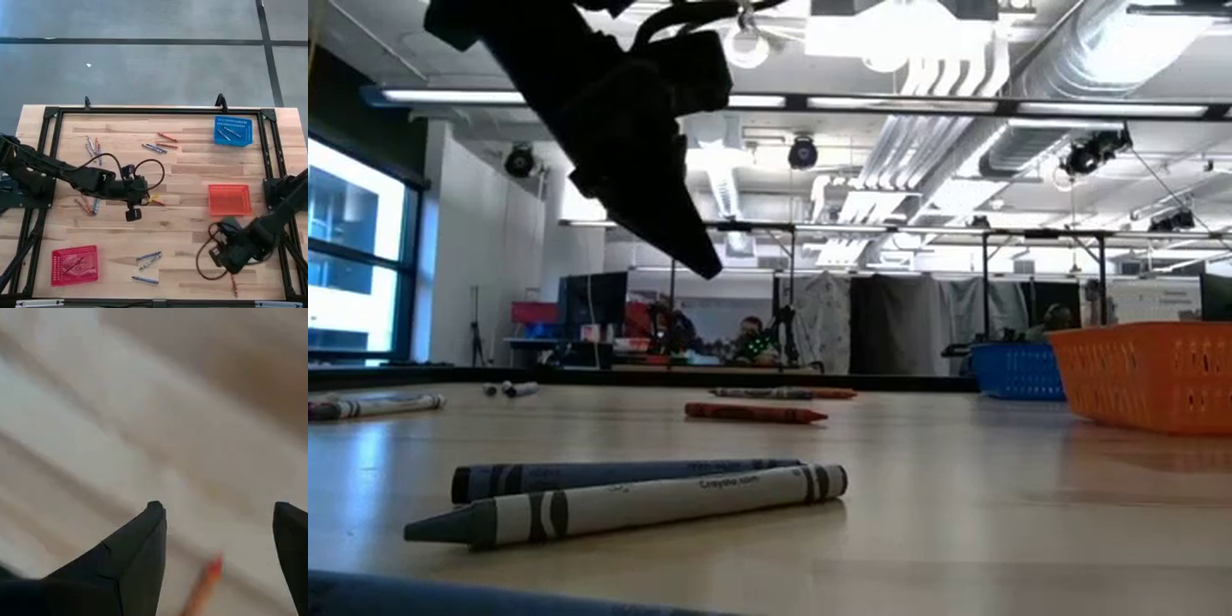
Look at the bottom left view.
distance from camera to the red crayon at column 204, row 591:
0.201 m
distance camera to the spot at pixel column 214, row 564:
0.193 m
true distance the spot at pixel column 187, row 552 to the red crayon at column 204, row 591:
0.031 m
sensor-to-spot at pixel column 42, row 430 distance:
0.199 m
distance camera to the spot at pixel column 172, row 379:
0.168 m
